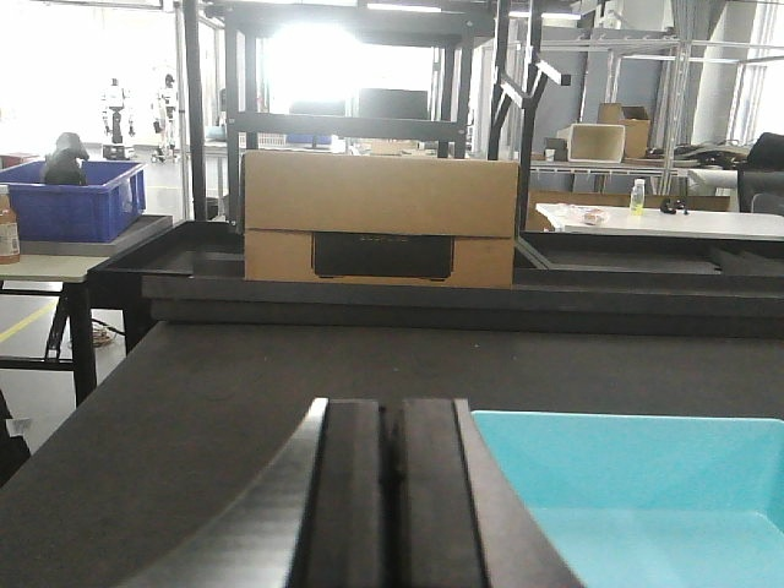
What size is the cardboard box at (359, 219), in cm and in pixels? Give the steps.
Real span ≈ 44.6 cm
Opposite edges: (245, 215), (513, 226)
Span in pixels = √((513 - 245)² + (226 - 215)²) = 268 px
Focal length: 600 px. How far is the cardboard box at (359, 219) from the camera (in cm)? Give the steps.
Distance = focal length · real span / span in pixels = 600 · 44.6 / 268 = 99.9 cm
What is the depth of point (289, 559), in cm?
7.0
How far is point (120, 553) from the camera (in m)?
0.51
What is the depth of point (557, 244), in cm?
194.2
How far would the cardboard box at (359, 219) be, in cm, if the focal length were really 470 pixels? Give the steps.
Distance = focal length · real span / span in pixels = 470 · 44.6 / 268 = 78.2 cm
